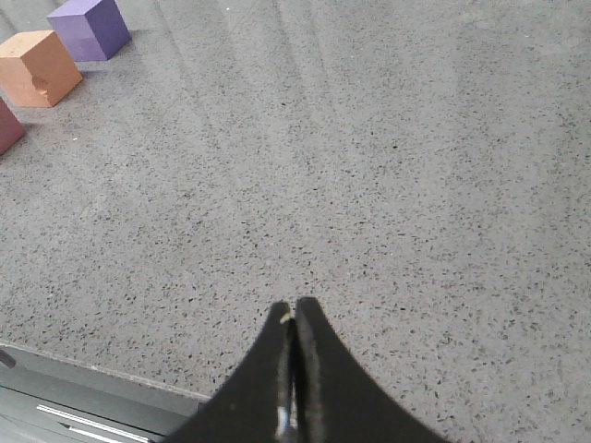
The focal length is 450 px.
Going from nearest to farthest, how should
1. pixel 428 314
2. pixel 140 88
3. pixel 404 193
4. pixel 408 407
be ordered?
1. pixel 408 407
2. pixel 428 314
3. pixel 404 193
4. pixel 140 88

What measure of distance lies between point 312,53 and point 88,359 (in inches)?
14.43

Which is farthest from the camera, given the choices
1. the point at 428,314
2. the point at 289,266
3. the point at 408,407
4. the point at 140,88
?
the point at 140,88

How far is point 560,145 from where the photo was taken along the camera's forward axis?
32.2 centimetres

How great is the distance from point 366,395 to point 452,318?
193mm

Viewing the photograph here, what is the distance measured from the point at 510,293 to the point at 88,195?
1.082ft

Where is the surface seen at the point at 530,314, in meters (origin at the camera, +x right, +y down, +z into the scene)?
(0.125, 0.054, 0.241)

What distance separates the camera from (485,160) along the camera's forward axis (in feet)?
1.070

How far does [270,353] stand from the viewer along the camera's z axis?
3.39 inches

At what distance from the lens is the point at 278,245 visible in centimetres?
30.8

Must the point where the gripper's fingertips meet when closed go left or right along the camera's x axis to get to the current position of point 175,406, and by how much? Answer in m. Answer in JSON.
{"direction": "left", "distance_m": 0.070}

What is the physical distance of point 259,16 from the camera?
58.6 centimetres

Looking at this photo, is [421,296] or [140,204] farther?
[140,204]

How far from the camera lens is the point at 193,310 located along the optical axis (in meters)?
0.285

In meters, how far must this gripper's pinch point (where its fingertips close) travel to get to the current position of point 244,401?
0.047

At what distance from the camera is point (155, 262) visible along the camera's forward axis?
1.050 feet

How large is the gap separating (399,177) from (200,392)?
196 millimetres

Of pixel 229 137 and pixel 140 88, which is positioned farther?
pixel 140 88

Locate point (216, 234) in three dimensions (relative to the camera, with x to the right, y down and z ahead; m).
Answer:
(-0.055, 0.017, 0.327)

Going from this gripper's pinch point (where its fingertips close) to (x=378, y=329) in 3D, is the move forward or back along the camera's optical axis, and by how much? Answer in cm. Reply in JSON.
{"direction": "forward", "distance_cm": 13.5}

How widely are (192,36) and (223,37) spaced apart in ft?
0.160

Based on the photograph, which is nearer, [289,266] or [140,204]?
[289,266]

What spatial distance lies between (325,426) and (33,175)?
443 millimetres

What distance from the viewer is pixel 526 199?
294 mm

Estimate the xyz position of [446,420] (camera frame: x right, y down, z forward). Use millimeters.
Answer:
(71, 97, 213)

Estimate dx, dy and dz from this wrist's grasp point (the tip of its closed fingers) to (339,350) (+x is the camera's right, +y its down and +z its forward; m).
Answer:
(0.006, -0.005, -0.029)

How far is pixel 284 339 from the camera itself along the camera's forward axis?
0.300 ft
